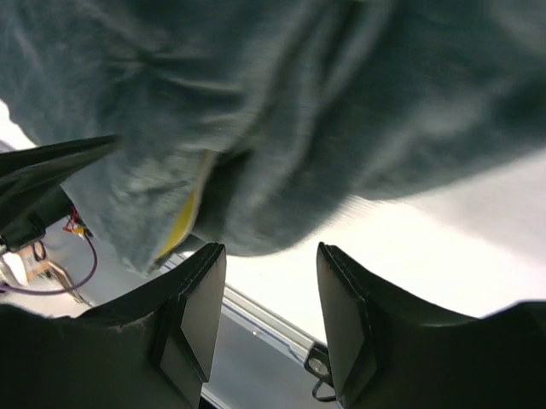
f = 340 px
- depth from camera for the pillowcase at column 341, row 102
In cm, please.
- About 18.9 cm.
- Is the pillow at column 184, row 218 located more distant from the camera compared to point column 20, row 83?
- No.
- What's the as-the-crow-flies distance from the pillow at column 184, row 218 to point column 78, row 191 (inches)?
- About 4.6 in.
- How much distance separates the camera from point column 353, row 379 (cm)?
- About 8.6 cm.
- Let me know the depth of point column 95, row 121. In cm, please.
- About 23.9 cm.
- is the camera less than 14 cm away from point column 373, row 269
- No.
